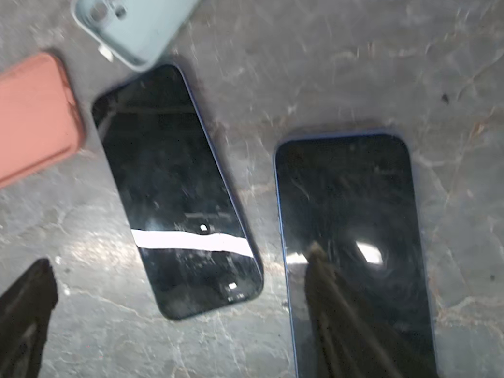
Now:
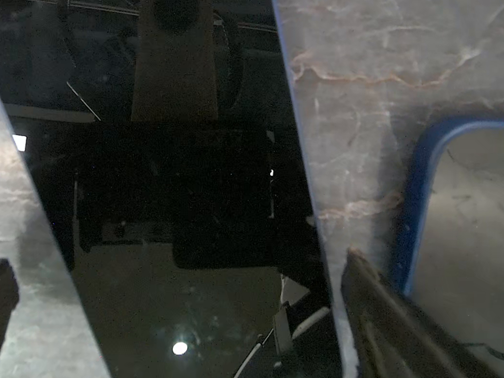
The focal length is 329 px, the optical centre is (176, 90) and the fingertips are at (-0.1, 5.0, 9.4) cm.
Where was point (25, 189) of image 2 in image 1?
[113, 187]
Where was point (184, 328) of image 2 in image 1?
[183, 262]
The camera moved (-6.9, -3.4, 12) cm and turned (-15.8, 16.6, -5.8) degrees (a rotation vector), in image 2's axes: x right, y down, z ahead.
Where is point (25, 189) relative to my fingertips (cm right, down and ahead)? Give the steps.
In image 1: (113, 187)
Lens distortion: small, but non-square pixels can throw off triangulation
Depth by eye ~ 9.6 cm
Right of the camera ~ -4.4 cm
Down from the camera ~ 2.7 cm
Offset = (right, down, depth) - fingertips = (-4.4, 2.7, 9.6) - (-0.1, 5.0, 9.4) = (-4.3, -2.3, 0.2) cm
If I closed now, would that point be between the fingertips? no
